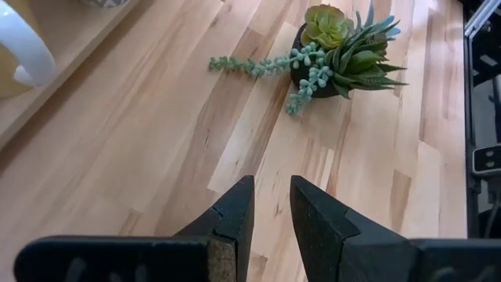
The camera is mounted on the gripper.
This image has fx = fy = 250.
What's the forward offset of the small potted succulent @ column 334, row 61 from the fingertips along the tool axis?
Answer: roughly 7.5 inches
Can you tell me the distance from the gripper's fingers to the plant @ column 329, row 27?
Answer: roughly 10.0 inches
Which way should the end effector shift to line up with the small potted succulent @ column 334, row 61, left or right?
Answer: right
